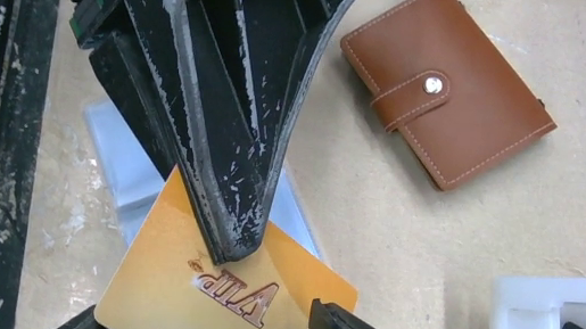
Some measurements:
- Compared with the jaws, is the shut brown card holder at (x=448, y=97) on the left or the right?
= right
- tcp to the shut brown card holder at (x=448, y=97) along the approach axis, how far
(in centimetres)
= 14.0
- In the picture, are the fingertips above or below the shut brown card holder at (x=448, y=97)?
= below
